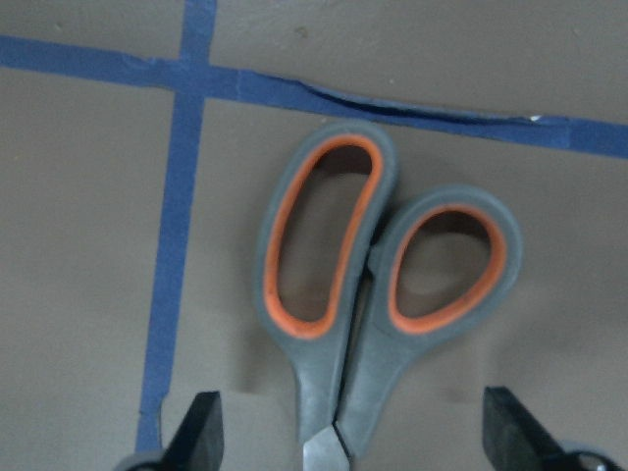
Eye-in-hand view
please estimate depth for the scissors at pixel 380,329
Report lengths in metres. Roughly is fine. 0.14
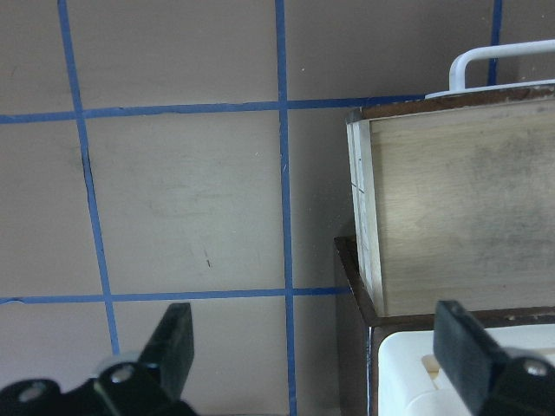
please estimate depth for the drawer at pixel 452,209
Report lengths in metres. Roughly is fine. 0.37
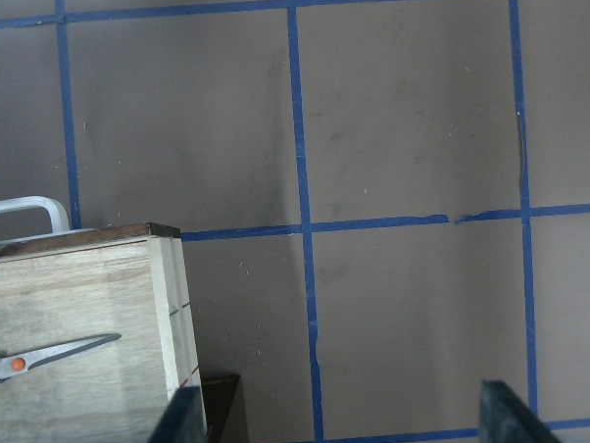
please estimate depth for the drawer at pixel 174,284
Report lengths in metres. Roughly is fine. 0.35
